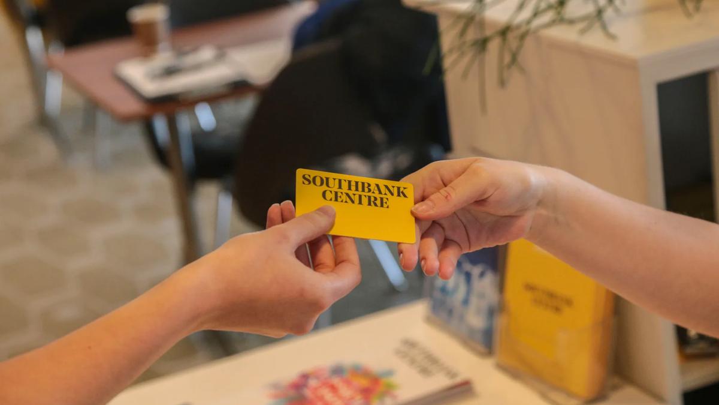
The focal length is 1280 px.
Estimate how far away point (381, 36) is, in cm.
170.0
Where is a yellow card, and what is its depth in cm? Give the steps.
Location: (359, 204)
Edges: (298, 185), (413, 221)
Size in the image = √((413 - 298)² + (221 - 185)²) = 121 px
Real size ≈ 8.8 cm
Distance from the camera = focal length × real size / size in the image = 1280 × 8.8 / 121 = 93.1 cm
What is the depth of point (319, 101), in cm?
173.5
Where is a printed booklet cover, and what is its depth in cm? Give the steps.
Location: (369, 380)
Edges: (235, 398), (466, 376)
Size in the image = √((466 - 235)² + (398 - 376)²) = 232 px
Real size ≈ 21.2 cm
Distance from the camera = focal length × real size / size in the image = 1280 × 21.2 / 232 = 117.0 cm
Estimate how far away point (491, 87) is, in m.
1.201
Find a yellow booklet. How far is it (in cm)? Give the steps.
Location: (553, 322)
Edges: (514, 243), (591, 397)
Size in the image = √((591 - 514)² + (397 - 243)²) = 172 px
Real size ≈ 15.2 cm
Distance from the camera = focal length × real size / size in the image = 1280 × 15.2 / 172 = 113.1 cm
